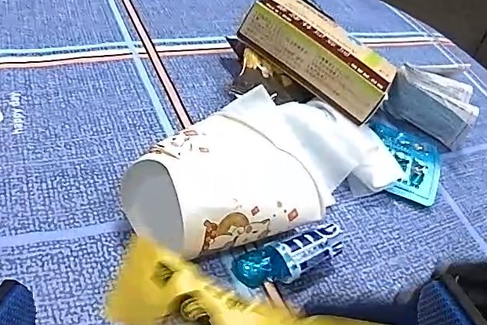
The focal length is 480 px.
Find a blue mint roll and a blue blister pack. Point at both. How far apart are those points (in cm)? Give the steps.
Blue mint roll: at (290, 255), depth ≈ 23.0 cm
Blue blister pack: at (408, 161), depth ≈ 31.1 cm
Difference across the image ≈ 10.0 cm
Depth difference = 31.1 - 23.0 = 8.1 cm
Distance = sqrt(difference across the image^2 + depth difference^2) = sqrt(10.0^2 + 8.1^2) = 12.9 cm
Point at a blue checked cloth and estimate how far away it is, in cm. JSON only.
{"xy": [8, 208], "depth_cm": 22.7}
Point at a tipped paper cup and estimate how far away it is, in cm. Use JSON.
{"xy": [219, 192], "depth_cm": 21.4}
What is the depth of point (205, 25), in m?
0.41
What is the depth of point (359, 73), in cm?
30.4
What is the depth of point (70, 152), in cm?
26.9
